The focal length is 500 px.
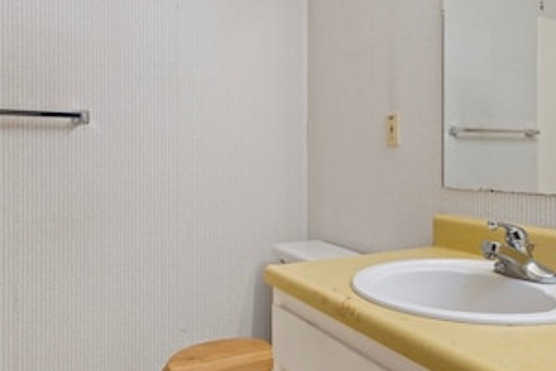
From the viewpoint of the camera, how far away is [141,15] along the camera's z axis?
5.73ft

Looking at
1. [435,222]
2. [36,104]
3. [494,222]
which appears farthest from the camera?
[36,104]

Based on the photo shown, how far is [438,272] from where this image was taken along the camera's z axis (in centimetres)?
106

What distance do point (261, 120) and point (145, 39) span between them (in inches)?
19.9

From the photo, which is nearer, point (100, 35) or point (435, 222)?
point (435, 222)

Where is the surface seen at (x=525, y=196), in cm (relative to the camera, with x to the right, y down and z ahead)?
(59, 3, 113)

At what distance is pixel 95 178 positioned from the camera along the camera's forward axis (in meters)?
1.71

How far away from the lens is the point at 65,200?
1685 millimetres

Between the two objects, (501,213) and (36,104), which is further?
(36,104)

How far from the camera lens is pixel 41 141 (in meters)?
1.65

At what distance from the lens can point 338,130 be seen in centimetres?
181

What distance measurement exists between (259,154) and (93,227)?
0.64m

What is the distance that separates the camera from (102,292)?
1748 millimetres

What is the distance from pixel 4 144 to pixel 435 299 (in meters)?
1.34

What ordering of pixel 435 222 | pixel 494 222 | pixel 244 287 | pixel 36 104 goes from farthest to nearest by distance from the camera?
pixel 244 287
pixel 36 104
pixel 435 222
pixel 494 222

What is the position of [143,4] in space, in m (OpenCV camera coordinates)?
(-0.45, -0.63, 1.75)

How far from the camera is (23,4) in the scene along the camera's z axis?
160 centimetres

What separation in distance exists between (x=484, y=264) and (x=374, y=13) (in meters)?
0.92

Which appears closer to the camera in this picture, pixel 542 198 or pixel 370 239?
pixel 542 198

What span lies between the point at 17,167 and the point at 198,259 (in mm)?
655

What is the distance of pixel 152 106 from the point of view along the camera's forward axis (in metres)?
1.77

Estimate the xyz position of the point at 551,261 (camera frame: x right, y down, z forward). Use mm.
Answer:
(580, 159, 1007)

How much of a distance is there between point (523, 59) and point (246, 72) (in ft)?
3.45
